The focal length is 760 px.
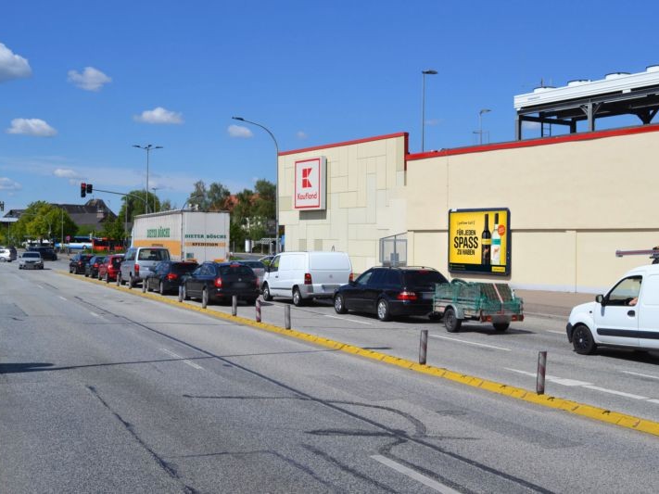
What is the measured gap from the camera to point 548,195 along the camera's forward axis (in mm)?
30951

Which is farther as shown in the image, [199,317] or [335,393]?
[199,317]

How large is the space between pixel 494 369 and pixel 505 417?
160 inches

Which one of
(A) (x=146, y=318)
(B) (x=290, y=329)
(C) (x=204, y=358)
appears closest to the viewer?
(C) (x=204, y=358)

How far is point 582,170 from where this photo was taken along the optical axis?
97.1ft

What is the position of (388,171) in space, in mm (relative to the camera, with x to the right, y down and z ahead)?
(3147, -3985, 40108)

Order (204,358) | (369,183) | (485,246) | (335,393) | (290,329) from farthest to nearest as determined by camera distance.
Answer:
(369,183), (485,246), (290,329), (204,358), (335,393)

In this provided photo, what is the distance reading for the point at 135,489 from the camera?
628 centimetres

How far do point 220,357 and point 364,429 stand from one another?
6210 mm

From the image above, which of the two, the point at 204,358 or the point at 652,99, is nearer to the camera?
the point at 204,358

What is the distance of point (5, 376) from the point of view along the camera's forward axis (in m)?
11.8

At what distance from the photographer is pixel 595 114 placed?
37646 mm

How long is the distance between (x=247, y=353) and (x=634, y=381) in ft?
23.0

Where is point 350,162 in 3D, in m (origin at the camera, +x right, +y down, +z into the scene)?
(1.20, -4.76, 42.62)

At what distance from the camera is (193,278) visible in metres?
28.8

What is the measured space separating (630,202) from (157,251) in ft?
73.9

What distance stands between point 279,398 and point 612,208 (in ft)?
71.4

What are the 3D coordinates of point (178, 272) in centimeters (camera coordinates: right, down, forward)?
(-651, 108, 3263)

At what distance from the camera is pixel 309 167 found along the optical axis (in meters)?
45.4

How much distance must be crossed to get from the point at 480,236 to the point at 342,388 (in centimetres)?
2399

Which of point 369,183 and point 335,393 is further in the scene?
point 369,183

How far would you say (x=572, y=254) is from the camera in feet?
98.6

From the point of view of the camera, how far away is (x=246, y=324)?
20.4 metres
